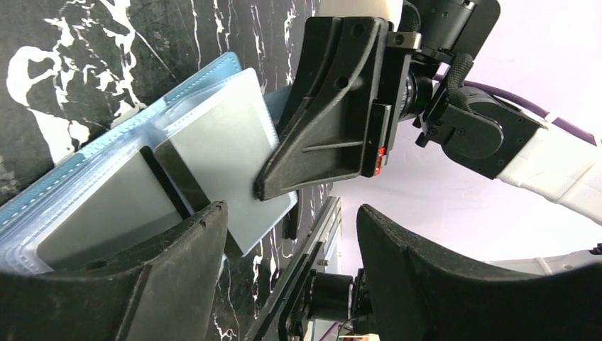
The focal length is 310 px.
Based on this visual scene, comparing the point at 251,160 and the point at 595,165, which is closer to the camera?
the point at 251,160

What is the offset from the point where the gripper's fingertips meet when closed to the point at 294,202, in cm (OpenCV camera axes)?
(0.2, 0.1, 5.2)

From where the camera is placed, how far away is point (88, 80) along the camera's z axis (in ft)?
0.392

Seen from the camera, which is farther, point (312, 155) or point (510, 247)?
point (510, 247)

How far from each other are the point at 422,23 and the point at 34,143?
0.823 ft

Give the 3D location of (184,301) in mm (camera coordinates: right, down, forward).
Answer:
(-34, 39, 93)

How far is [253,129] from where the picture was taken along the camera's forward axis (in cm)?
15.4

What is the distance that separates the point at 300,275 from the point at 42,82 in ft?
1.164

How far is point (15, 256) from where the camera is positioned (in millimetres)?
92

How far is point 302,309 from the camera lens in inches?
15.54

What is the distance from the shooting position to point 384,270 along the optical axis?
0.339 ft

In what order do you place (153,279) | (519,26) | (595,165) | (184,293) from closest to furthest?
(153,279), (184,293), (595,165), (519,26)

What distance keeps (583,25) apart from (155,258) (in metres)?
0.686

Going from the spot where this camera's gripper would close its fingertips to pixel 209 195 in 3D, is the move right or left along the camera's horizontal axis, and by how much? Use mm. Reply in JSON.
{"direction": "left", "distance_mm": 38}

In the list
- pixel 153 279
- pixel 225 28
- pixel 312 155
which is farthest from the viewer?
pixel 225 28

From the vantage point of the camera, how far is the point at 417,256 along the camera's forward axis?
3.24 inches

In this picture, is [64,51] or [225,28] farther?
[225,28]

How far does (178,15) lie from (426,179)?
0.564 m

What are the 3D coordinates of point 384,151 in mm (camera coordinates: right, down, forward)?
(62, -15, 214)

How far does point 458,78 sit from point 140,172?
0.244 metres

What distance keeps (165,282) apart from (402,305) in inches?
2.58

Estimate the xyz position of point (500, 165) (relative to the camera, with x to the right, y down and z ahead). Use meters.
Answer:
(0.175, -0.007, 0.258)

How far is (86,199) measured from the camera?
10.5 cm

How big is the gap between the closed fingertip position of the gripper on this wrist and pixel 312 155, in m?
0.052

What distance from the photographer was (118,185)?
0.375 feet

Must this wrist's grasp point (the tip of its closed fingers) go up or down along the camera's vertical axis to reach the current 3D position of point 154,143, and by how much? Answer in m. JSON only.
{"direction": "up", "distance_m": 0.030}

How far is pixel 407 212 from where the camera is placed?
0.654 m
